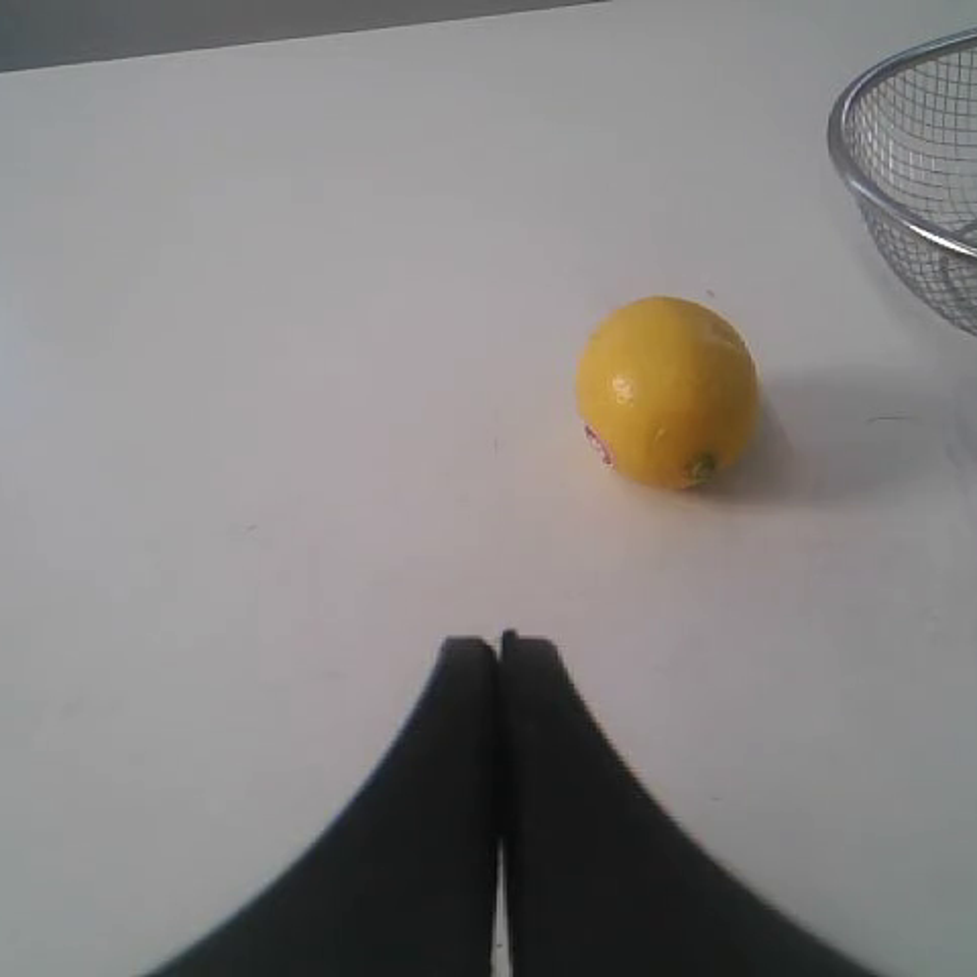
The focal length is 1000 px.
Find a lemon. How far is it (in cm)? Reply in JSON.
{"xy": [664, 371], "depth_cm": 29.1}
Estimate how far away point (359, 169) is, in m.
0.515
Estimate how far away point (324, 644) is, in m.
0.285
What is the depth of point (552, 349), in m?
0.384
